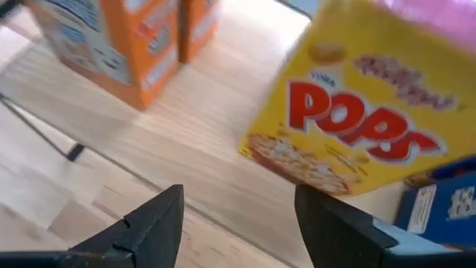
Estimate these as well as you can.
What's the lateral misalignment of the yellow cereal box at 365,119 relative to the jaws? Should be 4.4 cm to the right.
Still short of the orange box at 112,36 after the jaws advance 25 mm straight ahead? Yes.
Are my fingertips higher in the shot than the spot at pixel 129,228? Yes.
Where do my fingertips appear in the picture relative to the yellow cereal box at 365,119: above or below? The fingertips appear below the yellow cereal box at 365,119 in the picture.
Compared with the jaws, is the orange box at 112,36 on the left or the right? Looks like left.
